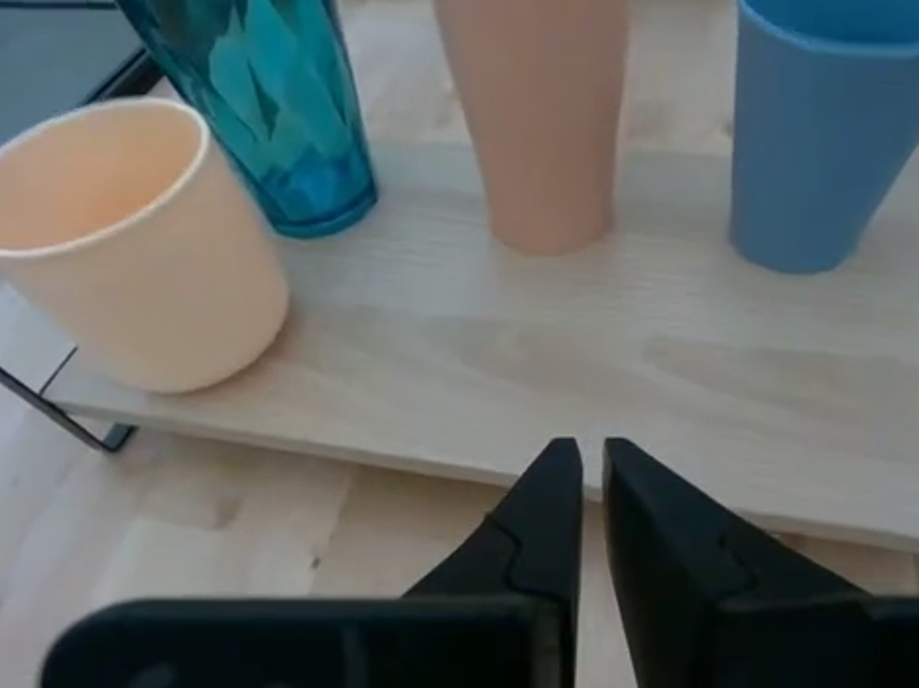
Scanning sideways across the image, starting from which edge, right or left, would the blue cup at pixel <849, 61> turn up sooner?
right
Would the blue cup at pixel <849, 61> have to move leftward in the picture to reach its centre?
yes
